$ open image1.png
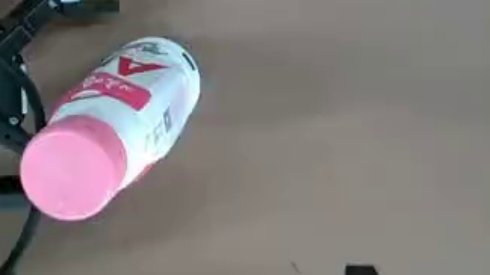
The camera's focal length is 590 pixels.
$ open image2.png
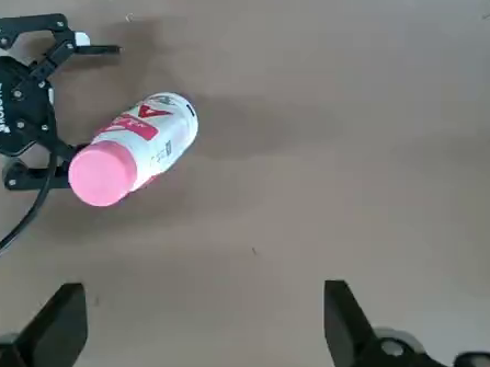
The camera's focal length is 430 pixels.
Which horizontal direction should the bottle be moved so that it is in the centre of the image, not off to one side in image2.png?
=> right
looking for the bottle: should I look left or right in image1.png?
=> left
